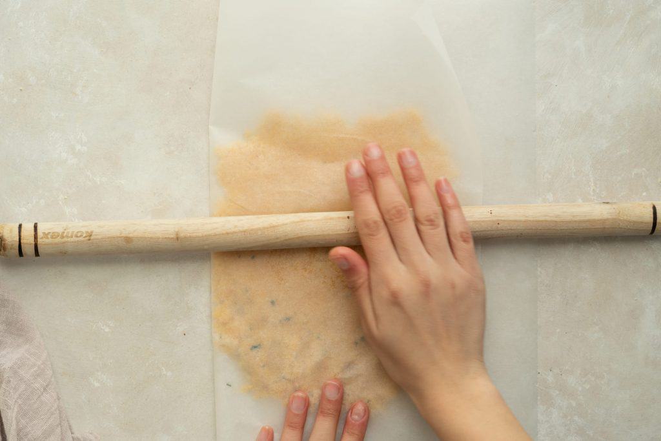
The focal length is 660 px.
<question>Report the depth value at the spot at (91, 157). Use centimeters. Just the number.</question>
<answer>48.8</answer>
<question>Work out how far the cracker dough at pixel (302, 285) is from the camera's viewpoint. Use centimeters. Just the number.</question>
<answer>48.3</answer>
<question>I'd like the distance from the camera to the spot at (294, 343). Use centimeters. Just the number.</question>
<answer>48.2</answer>
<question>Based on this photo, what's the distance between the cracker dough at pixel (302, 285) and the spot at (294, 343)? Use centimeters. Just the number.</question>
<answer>4.3</answer>
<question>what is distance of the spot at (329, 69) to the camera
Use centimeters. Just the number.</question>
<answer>48.3</answer>
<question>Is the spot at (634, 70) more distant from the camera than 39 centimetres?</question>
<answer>Yes.</answer>
